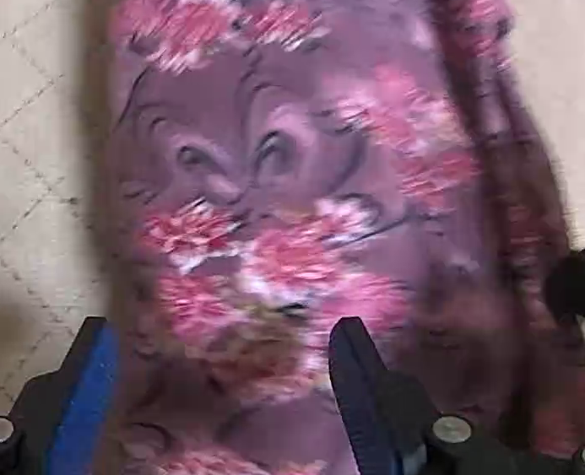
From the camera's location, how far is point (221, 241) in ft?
0.500

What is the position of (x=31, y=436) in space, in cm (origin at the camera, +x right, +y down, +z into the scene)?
(-4.1, 3.3, 7.2)

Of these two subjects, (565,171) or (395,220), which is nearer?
(395,220)

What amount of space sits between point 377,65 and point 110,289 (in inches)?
5.10

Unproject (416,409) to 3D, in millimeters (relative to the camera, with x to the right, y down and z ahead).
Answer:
(22, 30, 86)

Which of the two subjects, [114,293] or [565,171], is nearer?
[114,293]

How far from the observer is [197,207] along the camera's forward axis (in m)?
0.152

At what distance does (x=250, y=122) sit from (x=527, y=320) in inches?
4.85

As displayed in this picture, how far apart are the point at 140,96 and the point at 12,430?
114mm

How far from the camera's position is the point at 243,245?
0.154 meters

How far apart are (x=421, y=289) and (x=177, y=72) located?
109 millimetres

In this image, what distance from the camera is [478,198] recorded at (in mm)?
195

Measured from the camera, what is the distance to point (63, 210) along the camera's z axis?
0.184 meters

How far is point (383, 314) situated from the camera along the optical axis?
0.170 metres

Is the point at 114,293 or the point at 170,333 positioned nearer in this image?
the point at 170,333

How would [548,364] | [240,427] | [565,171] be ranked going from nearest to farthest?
1. [240,427]
2. [548,364]
3. [565,171]

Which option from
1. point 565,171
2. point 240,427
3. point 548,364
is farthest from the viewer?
point 565,171

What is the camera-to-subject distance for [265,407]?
0.146 m

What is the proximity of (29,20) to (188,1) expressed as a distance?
9.0cm

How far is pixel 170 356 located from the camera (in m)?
0.144

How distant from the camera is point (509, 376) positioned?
0.585 ft

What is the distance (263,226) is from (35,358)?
0.094 m

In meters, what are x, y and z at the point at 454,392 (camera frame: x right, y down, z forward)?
(0.058, 0.055, 0.174)
